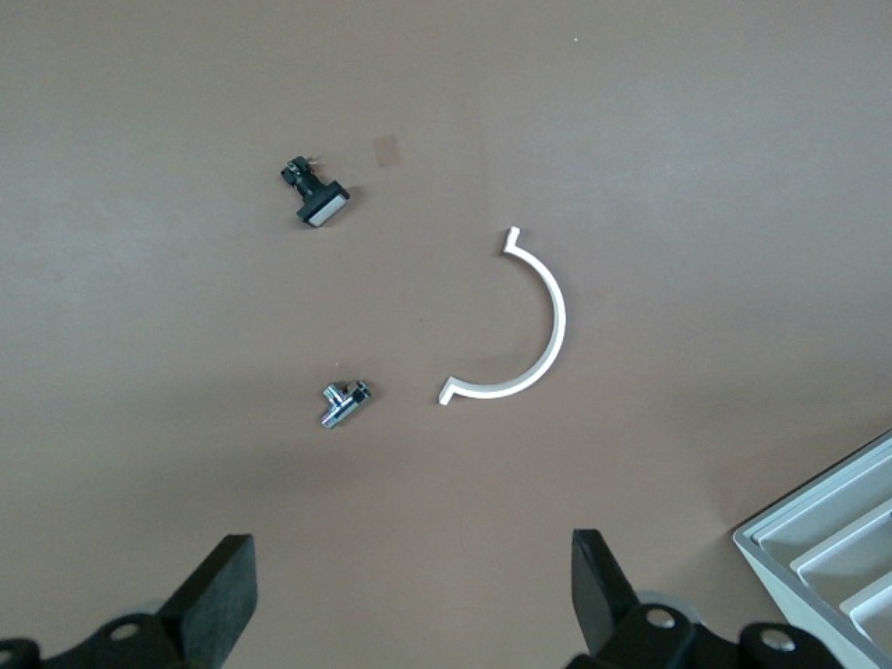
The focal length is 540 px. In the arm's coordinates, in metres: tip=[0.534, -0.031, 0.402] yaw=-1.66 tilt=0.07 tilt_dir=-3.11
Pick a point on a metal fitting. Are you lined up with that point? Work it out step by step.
Metal fitting: pixel (344, 397)
Where the gripper would land: (437, 340)
Offset right in the picture ≈ -0.097 m
Offset up in the picture ≈ -0.055 m
Picture right, in the arm's axes = (cos(yaw), sin(yaw)) = (cos(-1.66), sin(-1.66)) = (-0.089, -0.996)
Picture up, in the arm's axes = (-sin(yaw), cos(yaw)) = (0.996, -0.089)
Move = offset right · picture right + offset up · picture up = -0.097 · (-0.089, -0.996) + (-0.055) · (0.996, -0.089) = (-0.046, 0.102) m
Target = tip + move = (0.534, -0.031) + (-0.046, 0.102) = (0.488, 0.071) m
Length of the move = √((-0.046)² + 0.102²) = 0.112 m
Lined up (within 0.02 m)? 0.112 ≥ 0.02, so no
